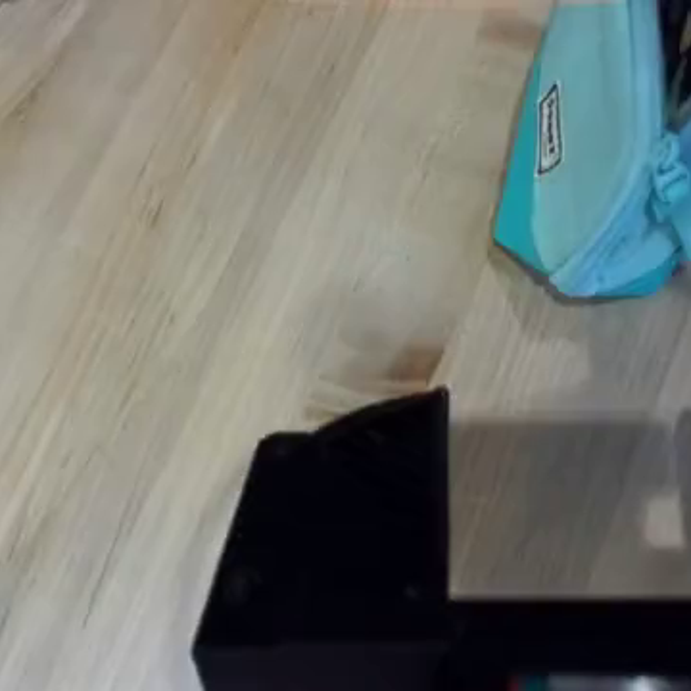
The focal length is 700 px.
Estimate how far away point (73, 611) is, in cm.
28.7
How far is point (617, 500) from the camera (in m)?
0.289
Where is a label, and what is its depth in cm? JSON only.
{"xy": [548, 106], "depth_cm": 27.9}
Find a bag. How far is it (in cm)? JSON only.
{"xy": [642, 133], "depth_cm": 22.9}
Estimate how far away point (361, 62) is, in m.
0.330
